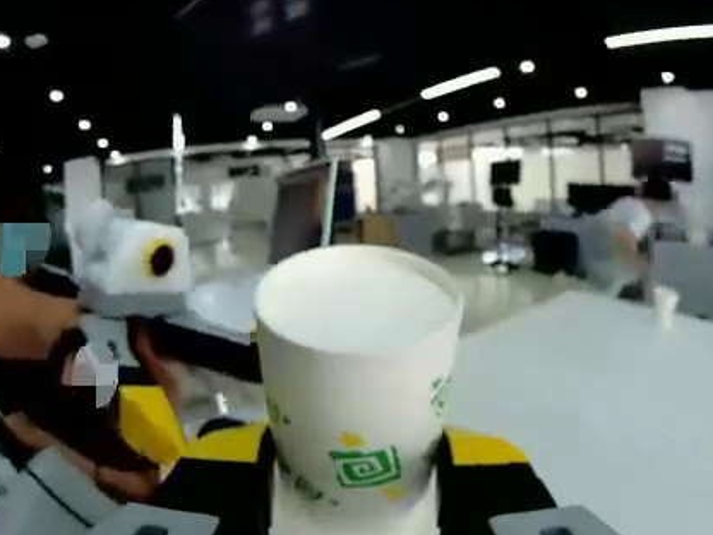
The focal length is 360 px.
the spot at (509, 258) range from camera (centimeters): 474
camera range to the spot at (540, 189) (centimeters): 480
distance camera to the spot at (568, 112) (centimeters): 450
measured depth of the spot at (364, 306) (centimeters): 8
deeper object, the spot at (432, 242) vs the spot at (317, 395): spot at (432, 242)
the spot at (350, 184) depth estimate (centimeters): 569
